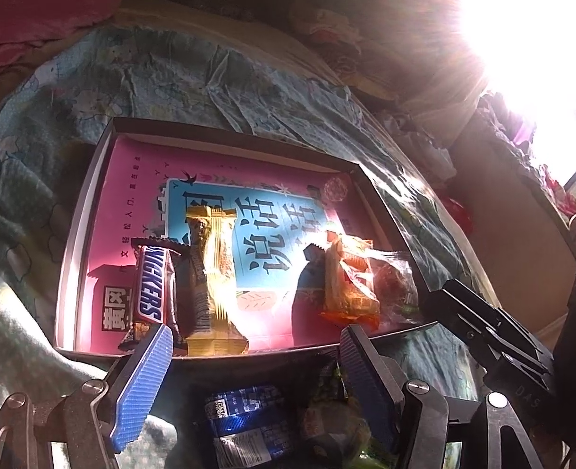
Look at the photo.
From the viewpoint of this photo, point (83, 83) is 30.0 cm away.
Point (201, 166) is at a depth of 27.9 cm.
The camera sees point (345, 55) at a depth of 143.3 cm.
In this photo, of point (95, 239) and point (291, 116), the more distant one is point (291, 116).
